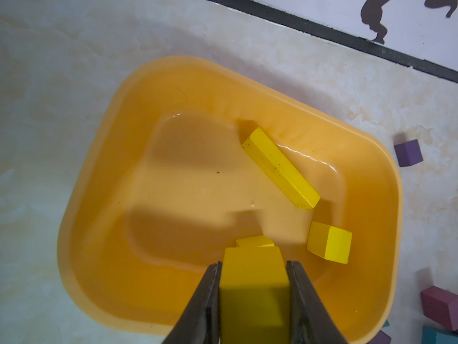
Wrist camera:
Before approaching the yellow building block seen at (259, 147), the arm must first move 1 cm right and 2 cm up.
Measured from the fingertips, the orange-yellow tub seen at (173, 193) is 11 cm away.
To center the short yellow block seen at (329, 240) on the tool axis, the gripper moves 8 cm right and 6 cm down.
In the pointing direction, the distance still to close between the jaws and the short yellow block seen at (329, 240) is 8 cm.
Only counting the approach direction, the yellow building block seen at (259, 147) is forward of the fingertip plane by 10 cm.
